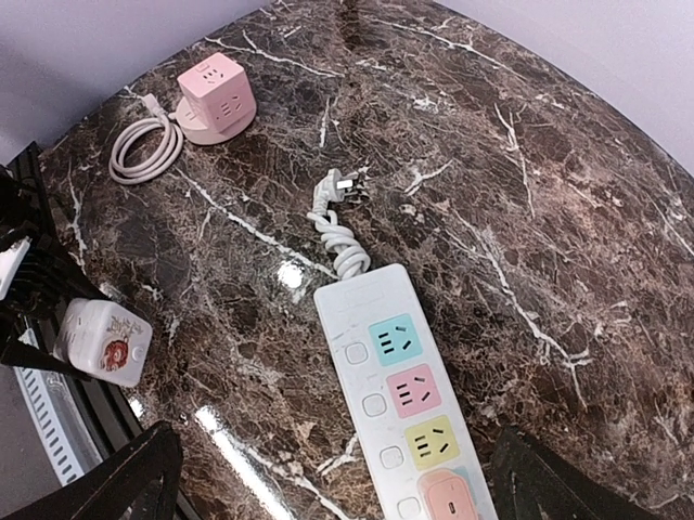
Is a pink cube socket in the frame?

Yes.

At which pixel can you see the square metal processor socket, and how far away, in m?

I can't see the square metal processor socket here.

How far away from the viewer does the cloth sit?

I can't find the cloth in this picture.

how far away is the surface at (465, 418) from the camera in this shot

~0.274 meters.

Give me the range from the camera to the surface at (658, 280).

~0.302 meters.

